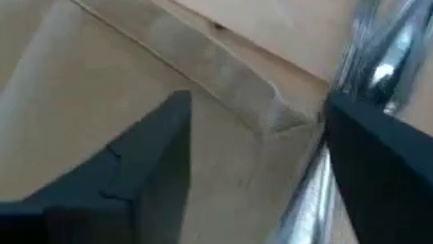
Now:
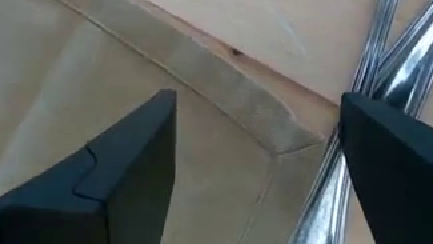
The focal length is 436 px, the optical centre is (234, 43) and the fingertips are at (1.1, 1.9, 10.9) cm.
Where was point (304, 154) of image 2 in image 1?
[290, 134]
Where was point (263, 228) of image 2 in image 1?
[249, 210]
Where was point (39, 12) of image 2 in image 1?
out of view
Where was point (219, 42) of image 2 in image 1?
[199, 16]
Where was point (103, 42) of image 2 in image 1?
[81, 20]
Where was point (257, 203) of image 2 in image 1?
[243, 184]
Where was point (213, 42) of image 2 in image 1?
[195, 16]
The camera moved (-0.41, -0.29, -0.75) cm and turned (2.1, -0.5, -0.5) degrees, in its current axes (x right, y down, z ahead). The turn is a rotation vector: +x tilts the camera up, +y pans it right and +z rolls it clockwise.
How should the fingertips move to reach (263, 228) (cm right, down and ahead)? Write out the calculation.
Match in image 1: (249, 210)
Lens distortion: small
Corrected for the turn = (249, 210) rotated by (-2.1, 0.5, 0.5) degrees = (252, 229)
Disparity in x = 252 − 263 = -11 px
Pixels from centre = 252 − 234 = 18 px
Depth = (focal length × move right − pixels from centre × move ahead) ÷ disparity = (436 × (-0.41) − 18 × (-0.75)) ÷ (-11) = (-178.76 − (-13.5)) ÷ (-11) = -165.26 ÷ (-11) = 15.0 cm
Right of the camera = (x − centre x) × depth ÷ focal length = (263 − 234) × 15.0 ÷ 436 = 1.0 cm
Down from the camera = (y − centre y) × depth ÷ focal length = (228 − 43) × 15.0 ÷ 436 = 6.4 cm
From the fingertips = (right, down, depth) − fingertips = (1.0, 6.4, 15.0) − (1.1, 1.9, 10.9) = (-0.1, 4.5, 4.1) cm
Between the fingers? no
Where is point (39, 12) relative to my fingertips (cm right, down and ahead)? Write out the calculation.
Match in image 1: out of view, so can't triangulate
Depth by eye ≈ 17.1 cm
Right of the camera = (x − centre x) × depth ÷ focal length = (39 − 234) × 17.1 ÷ 436 = -7.6 cm
Down from the camera = (y − centre y) × depth ÷ focal length = (12 − 43) × 17.1 ÷ 436 = -1.2 cm
From the fingertips = (right, down, depth) − fingertips = (-7.6, -1.2, 17.1) − (1.1, 1.9, 10.9) = (-8.7, -3.1, 6.2) cm
Between the fingers? no
